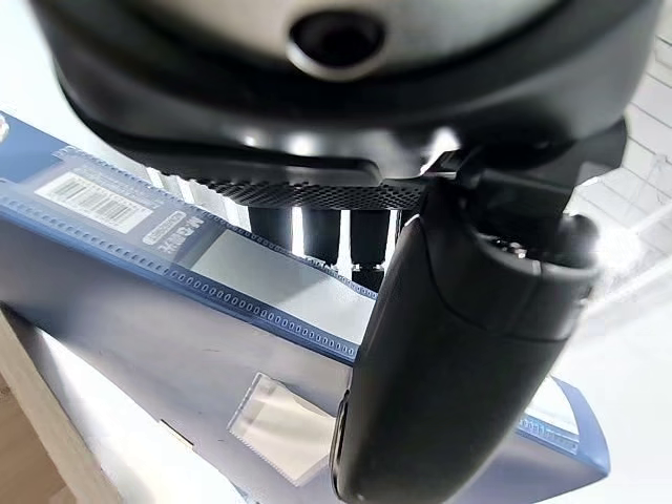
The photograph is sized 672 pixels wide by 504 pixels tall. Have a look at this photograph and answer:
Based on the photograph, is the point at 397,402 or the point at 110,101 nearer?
the point at 110,101

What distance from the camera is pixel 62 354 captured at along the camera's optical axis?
0.15 m

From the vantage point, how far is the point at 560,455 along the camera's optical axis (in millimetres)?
113

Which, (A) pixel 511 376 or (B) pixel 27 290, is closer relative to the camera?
(A) pixel 511 376

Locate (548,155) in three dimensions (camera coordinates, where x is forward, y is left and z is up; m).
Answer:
(0.055, -0.034, 0.019)

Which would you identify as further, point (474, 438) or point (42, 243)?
point (42, 243)

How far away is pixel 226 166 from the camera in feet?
0.21

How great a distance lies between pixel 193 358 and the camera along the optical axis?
0.12 metres

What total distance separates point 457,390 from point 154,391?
127 mm

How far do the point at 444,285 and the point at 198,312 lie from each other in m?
0.08

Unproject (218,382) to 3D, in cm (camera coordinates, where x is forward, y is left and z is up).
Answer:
(12.2, 5.0, -4.5)

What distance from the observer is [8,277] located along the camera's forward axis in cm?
11.9

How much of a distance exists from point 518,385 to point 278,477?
5.48 inches

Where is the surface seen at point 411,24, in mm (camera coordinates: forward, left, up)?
(43, -8, 32)

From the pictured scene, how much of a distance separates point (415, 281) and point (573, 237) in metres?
0.03

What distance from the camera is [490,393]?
69 millimetres

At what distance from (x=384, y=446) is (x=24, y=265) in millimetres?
138

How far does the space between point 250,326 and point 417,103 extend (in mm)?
79

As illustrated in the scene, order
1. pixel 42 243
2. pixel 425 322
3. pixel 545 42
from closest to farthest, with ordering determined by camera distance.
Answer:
1. pixel 545 42
2. pixel 425 322
3. pixel 42 243

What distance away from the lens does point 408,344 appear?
2.75 inches

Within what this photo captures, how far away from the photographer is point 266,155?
6.2cm

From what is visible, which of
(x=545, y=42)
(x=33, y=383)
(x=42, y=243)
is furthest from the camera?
(x=33, y=383)

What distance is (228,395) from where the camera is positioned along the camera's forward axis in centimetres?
12.6
